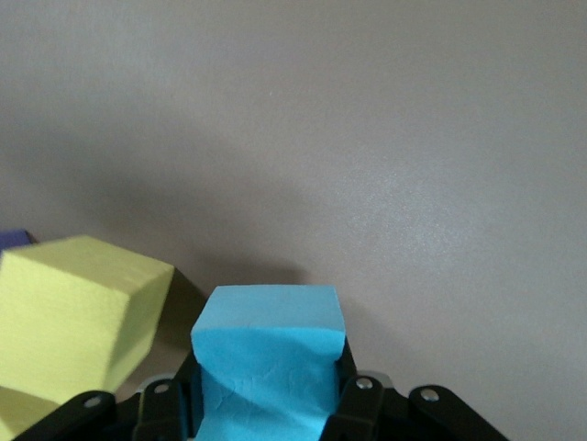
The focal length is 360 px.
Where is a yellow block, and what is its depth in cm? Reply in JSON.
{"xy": [21, 409], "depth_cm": 17.9}
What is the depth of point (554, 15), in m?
0.213
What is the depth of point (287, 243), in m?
0.220
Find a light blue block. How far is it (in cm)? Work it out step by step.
Location: (268, 342)
Opposite edges: (200, 363), (334, 363)
Size in the image = 334 - 200 = 134 px
True size: about 5.0 cm
Distance = focal length * true size / size in the image = 360 * 5.0 / 134 = 13.4 cm
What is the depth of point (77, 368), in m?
0.161
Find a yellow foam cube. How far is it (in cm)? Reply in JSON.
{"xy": [83, 299], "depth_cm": 15.9}
